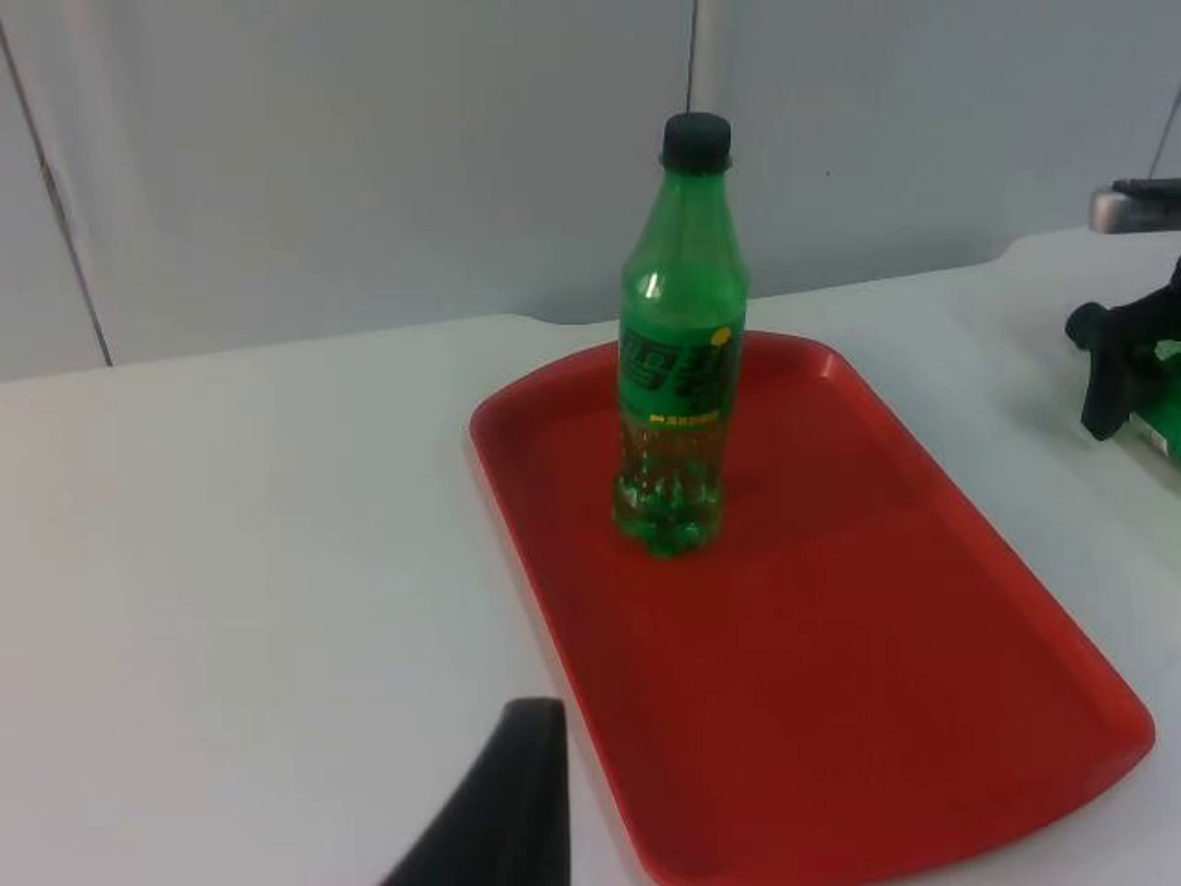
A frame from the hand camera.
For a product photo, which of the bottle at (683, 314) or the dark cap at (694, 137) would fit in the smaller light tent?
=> The dark cap.
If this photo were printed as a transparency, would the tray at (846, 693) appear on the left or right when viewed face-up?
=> Right.
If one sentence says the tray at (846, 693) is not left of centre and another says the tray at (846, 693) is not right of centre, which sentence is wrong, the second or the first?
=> The second.
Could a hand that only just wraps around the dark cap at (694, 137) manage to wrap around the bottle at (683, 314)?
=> No.
